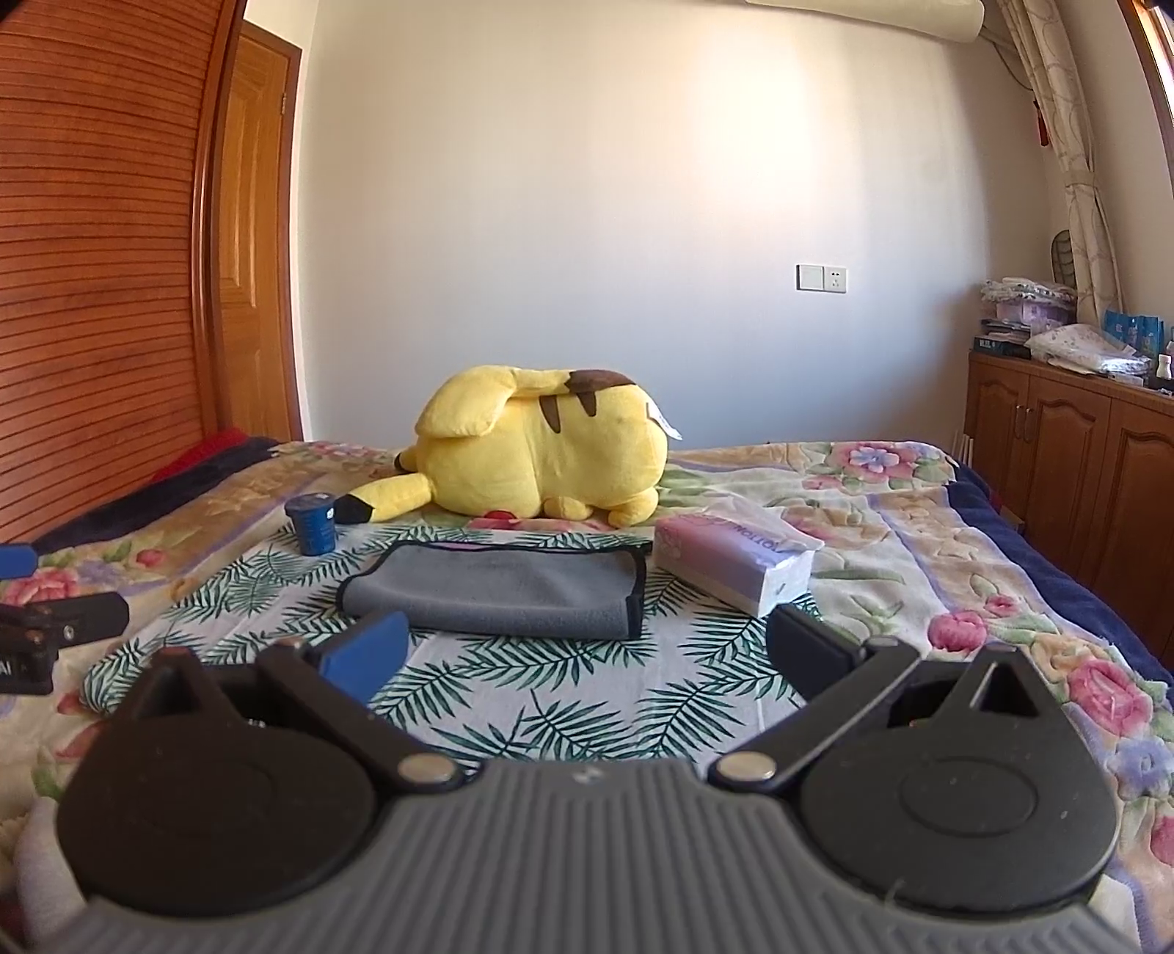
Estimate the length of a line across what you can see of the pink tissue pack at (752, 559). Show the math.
Actual size ≈ 16.6 cm
Edge pixels: (669, 516), (808, 589)
Size in pixels = sqrt((808 - 669)^2 + (589 - 516)^2) = 157 px
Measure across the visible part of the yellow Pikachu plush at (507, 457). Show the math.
Actual size ≈ 21.5 cm
Edge pixels: (507, 511), (509, 367)
Size in pixels = sqrt((509 - 507)^2 + (511 - 367)^2) = 144 px
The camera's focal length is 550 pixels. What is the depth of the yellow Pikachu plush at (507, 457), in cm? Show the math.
Distance from the camera = focal length * actual size / size in pixels = 550 * 21.5 / 144 = 82.1 cm
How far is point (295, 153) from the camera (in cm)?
162.8
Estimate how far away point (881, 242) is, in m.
1.49
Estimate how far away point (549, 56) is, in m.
1.45
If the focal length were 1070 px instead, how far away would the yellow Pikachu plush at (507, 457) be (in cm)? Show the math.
Distance from the camera = focal length * actual size / size in pixels = 1070 * 21.5 / 144 = 159.8 cm
